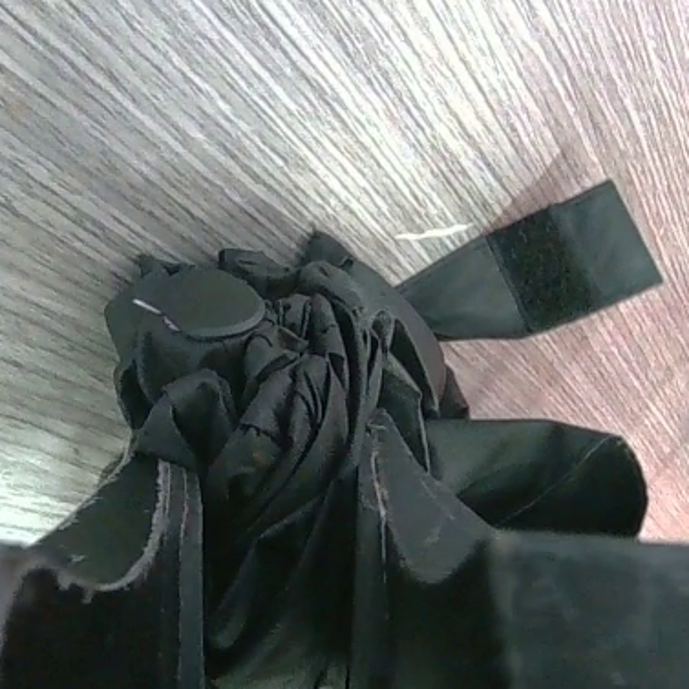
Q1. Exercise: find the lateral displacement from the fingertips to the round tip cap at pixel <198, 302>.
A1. left by 1.4 cm

